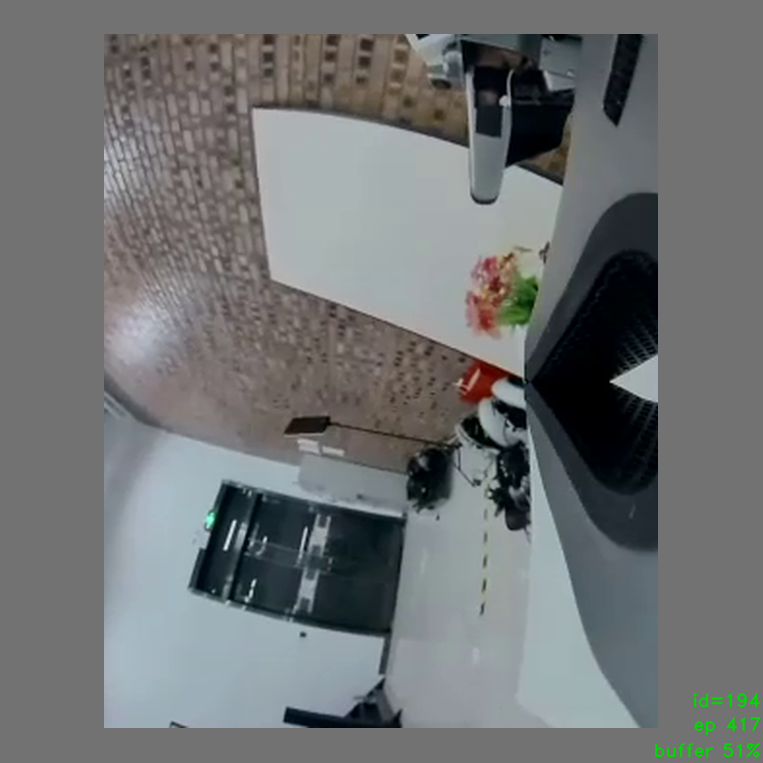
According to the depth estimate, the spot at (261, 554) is 13.6ft from the camera.
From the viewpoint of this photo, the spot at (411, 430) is 9.9ft away.
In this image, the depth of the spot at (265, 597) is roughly 12.5ft.
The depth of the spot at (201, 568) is 12.5ft.
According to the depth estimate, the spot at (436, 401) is 8.1ft from the camera.
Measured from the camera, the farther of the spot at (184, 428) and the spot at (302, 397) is the spot at (184, 428).
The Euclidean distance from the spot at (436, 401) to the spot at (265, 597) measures 13.7ft.
